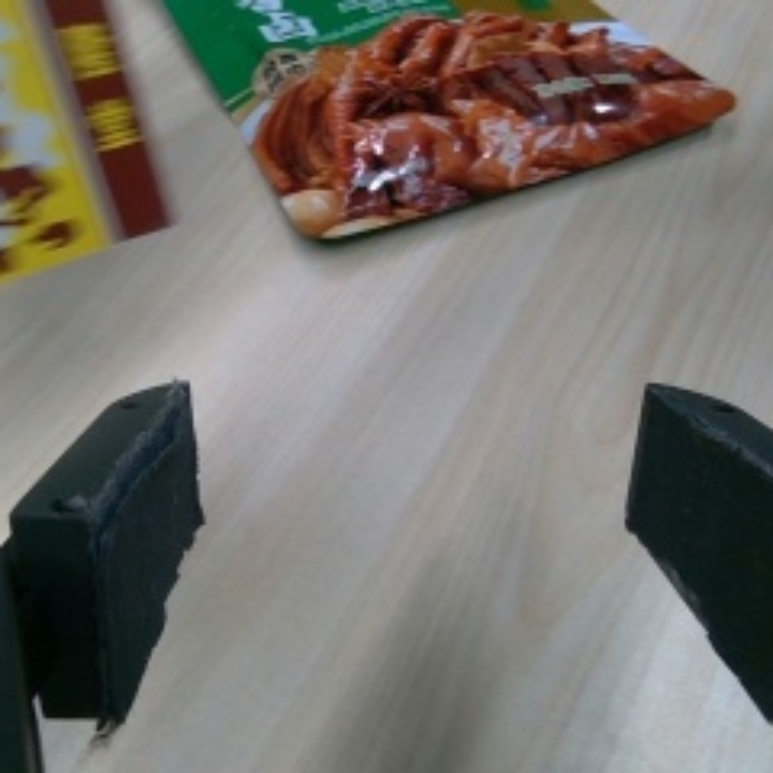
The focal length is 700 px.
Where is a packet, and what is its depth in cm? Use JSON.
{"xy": [413, 104], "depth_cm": 23.8}
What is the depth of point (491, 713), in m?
0.140
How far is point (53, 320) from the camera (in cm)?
20.6
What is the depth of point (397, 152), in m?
0.227
